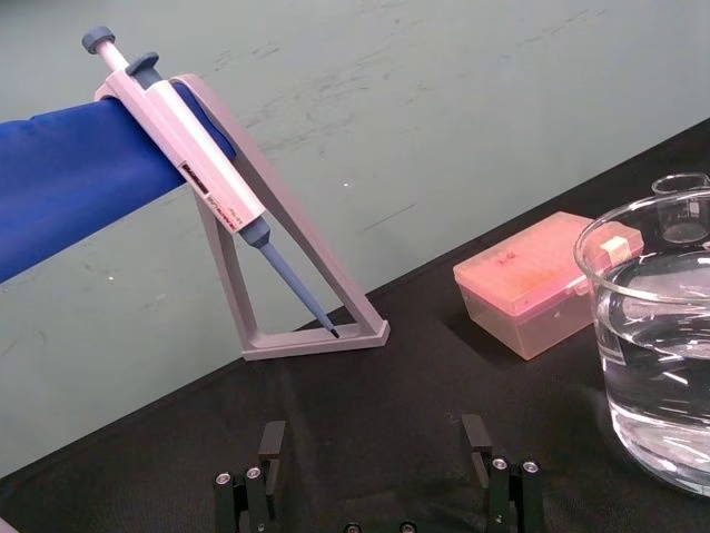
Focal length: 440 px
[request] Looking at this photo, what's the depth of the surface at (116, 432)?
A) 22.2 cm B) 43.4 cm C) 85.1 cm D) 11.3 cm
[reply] B
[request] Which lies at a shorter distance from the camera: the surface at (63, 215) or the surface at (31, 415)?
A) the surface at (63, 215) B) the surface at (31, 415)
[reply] A
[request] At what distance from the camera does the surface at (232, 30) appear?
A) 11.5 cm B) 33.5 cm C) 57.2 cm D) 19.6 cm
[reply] C
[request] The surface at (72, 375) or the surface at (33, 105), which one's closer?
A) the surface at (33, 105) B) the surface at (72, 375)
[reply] A
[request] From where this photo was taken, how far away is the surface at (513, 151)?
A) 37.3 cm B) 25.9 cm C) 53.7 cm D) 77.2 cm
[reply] D
